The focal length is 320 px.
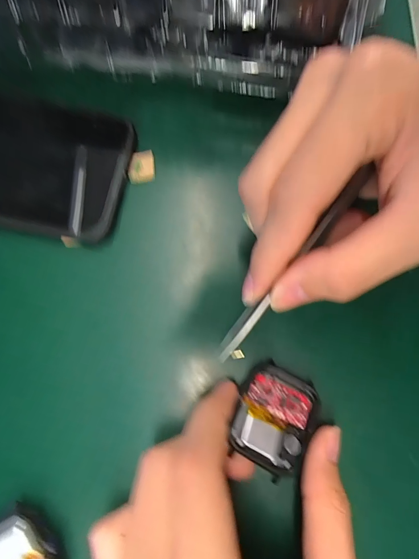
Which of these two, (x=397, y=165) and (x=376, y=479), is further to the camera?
(x=376, y=479)

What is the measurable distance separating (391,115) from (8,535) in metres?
0.234

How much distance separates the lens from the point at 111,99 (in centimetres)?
21.1

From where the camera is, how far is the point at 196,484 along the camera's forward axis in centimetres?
10.6

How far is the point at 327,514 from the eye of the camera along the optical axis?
129mm

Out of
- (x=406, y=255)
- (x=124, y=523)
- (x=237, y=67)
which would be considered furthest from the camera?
(x=237, y=67)

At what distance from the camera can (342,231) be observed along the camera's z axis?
0.151 metres

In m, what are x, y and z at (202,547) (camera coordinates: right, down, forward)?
(-0.002, 0.082, 0.097)

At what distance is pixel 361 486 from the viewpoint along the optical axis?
0.149m

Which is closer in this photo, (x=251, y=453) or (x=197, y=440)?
(x=197, y=440)

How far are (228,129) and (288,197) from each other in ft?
0.393

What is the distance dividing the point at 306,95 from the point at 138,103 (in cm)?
13.0

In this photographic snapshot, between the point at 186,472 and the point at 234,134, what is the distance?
0.200m

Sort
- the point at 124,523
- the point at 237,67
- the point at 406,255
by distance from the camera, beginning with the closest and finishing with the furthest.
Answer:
1. the point at 406,255
2. the point at 124,523
3. the point at 237,67

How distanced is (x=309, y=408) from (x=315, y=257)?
8.0cm

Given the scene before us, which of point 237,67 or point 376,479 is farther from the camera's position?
point 237,67

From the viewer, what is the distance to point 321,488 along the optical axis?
133 mm

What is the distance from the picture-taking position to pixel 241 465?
14.8 cm

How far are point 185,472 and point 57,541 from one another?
0.301 ft

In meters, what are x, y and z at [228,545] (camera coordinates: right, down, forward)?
(0.006, 0.084, 0.100)

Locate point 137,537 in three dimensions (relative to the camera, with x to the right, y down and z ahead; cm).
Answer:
(-2.9, 10.4, 12.8)

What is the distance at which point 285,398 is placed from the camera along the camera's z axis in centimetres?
15.9

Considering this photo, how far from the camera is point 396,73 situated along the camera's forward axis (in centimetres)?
10.2
